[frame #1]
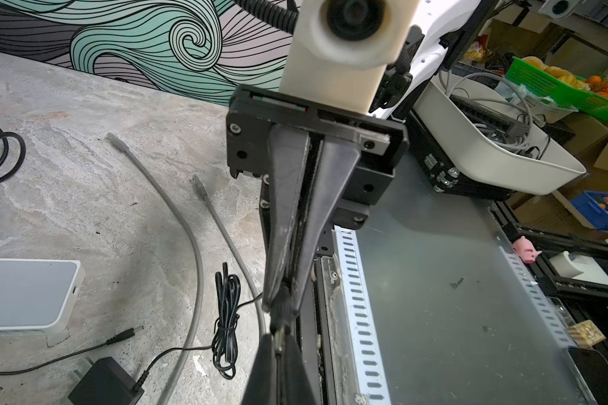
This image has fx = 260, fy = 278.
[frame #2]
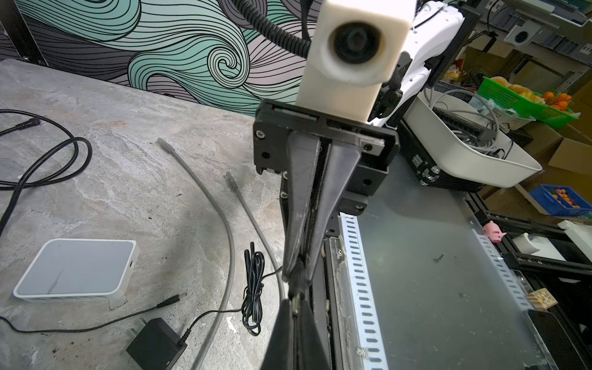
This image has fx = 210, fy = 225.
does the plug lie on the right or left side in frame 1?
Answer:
Left.
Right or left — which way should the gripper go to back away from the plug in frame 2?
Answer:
Right.
